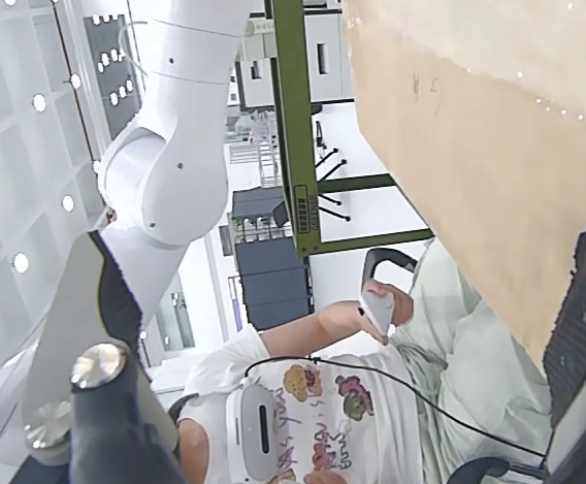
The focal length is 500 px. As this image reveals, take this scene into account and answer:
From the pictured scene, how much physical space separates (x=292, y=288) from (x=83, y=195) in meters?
3.40

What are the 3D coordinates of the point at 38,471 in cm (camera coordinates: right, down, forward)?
(-4.0, 3.6, 8.6)

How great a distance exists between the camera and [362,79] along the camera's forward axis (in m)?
0.29

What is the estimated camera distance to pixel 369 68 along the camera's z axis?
0.28 meters

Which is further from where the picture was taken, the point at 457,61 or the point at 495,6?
the point at 457,61

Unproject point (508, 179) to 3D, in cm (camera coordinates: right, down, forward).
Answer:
(6.7, -2.0, 14.7)

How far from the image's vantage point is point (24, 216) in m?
6.19

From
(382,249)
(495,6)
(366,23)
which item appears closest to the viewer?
(495,6)

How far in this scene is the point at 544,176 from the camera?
0.13 m

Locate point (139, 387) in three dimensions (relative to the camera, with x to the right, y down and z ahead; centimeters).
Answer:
(-2.5, 2.3, 8.5)

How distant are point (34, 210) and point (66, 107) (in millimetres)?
1583

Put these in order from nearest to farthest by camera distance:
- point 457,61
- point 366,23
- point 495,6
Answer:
point 495,6 < point 457,61 < point 366,23

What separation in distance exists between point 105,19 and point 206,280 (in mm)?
3809

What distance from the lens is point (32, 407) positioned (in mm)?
91

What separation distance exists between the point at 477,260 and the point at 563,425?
0.372 feet

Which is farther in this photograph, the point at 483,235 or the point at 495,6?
the point at 483,235

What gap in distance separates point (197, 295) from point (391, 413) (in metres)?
6.27

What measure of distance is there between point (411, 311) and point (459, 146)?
2.473ft

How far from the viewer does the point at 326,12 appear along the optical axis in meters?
1.70

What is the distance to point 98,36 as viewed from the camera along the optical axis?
22.828ft

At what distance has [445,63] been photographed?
0.17 m

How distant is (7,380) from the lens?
531mm

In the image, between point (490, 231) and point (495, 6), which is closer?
point (495, 6)
